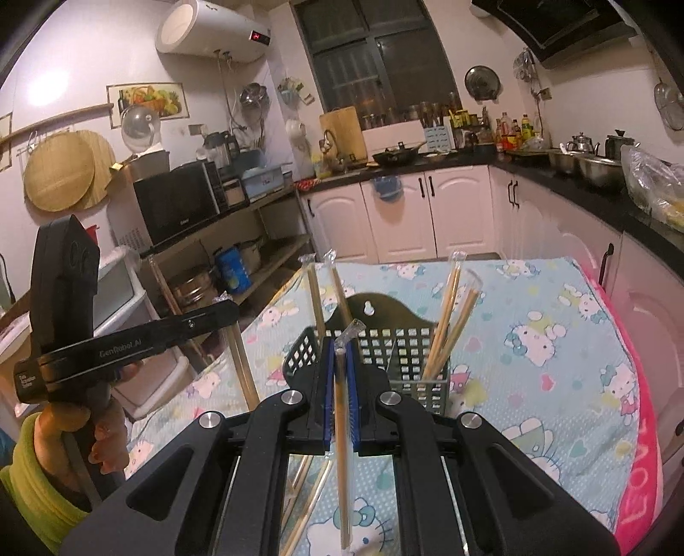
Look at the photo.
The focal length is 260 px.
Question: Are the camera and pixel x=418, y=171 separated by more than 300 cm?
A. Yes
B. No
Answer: B.

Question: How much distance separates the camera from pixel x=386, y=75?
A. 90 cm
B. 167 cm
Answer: B.

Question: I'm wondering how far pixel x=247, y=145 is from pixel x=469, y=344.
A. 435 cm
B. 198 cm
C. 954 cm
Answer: B.

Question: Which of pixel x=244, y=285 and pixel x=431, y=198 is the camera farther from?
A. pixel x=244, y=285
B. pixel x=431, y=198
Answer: B.

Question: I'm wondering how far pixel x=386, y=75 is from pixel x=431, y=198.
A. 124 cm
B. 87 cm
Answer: A.

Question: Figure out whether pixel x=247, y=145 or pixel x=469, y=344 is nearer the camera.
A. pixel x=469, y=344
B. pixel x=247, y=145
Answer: A.

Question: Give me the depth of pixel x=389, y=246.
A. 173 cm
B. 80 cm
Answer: A.

